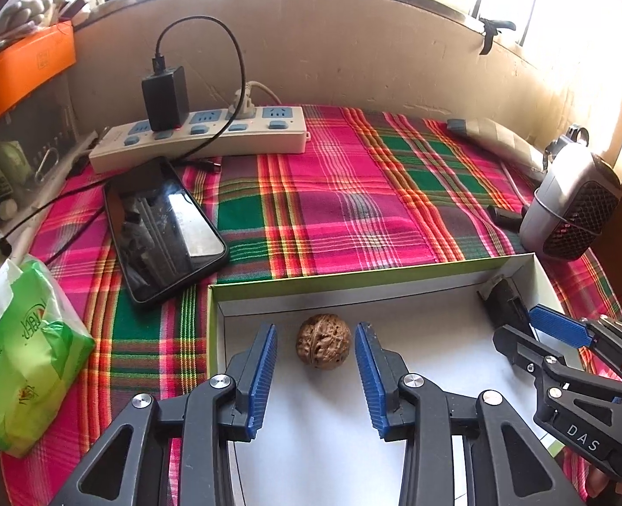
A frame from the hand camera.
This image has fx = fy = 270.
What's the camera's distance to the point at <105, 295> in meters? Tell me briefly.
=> 0.148 meters from the camera.
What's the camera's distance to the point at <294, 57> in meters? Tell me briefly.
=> 0.319 meters from the camera.
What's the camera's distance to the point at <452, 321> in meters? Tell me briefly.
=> 0.161 meters from the camera.
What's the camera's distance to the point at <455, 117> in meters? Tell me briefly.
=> 0.421 meters from the camera.
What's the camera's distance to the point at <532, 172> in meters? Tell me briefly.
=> 0.305 meters from the camera.
